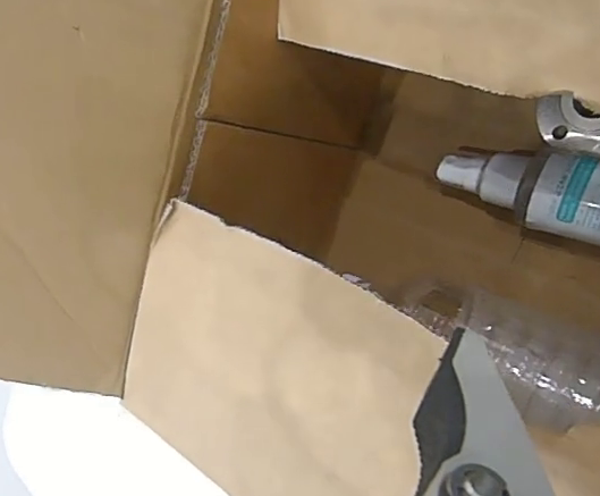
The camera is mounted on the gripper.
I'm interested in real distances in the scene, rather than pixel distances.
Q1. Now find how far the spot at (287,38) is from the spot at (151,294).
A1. around 13.5 cm

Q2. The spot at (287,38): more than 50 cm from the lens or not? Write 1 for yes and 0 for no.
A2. 0

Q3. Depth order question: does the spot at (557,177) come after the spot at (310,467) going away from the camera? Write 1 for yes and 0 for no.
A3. 1

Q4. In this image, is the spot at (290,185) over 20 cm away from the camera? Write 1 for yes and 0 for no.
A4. 1

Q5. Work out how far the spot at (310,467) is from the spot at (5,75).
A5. around 20.9 cm

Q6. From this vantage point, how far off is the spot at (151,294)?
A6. around 25.6 cm

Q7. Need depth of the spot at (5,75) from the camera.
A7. around 21.9 cm

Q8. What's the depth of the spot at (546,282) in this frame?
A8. around 32.2 cm

